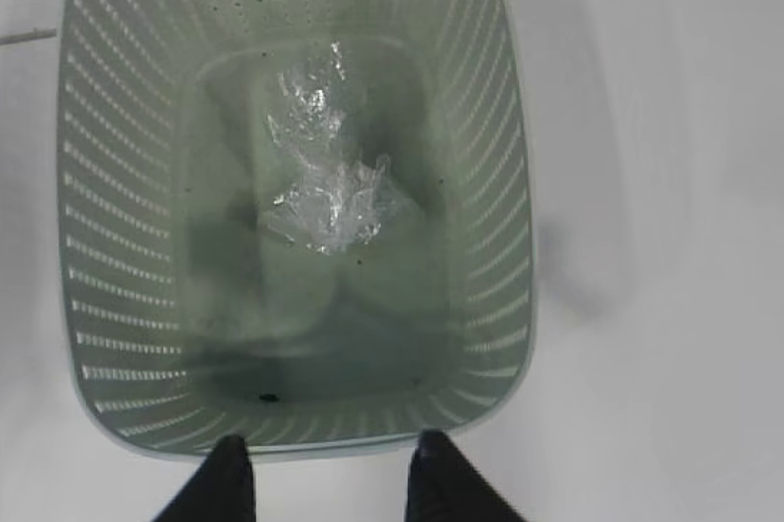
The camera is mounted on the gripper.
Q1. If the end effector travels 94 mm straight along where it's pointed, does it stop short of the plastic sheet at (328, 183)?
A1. Yes

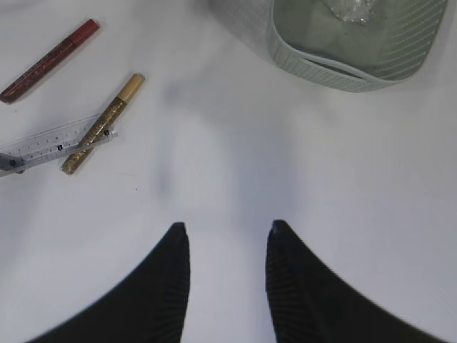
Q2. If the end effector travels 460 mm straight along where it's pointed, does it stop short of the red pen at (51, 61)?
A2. No

